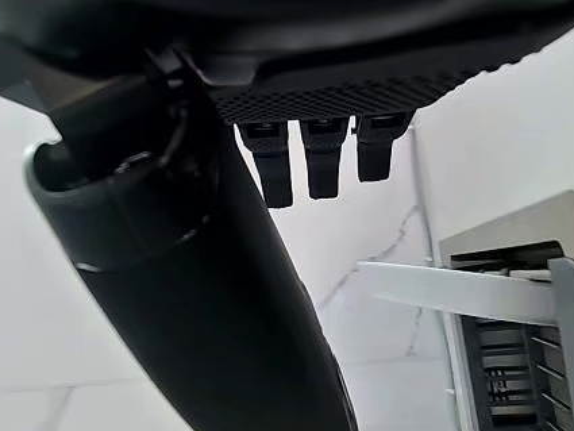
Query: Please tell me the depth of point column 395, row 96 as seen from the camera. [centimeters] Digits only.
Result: 7.7
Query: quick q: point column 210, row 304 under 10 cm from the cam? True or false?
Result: True
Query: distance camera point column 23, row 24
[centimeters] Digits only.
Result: 5.0
